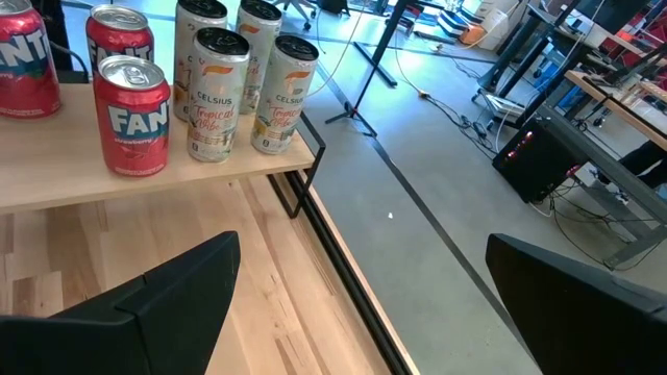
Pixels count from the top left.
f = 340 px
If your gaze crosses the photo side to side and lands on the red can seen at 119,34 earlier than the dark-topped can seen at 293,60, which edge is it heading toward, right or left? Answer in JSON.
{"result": "right"}

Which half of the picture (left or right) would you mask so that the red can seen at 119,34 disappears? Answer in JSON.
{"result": "left"}

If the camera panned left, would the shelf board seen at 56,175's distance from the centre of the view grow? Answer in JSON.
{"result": "no"}

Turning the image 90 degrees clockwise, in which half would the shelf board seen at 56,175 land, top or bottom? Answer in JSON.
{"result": "top"}

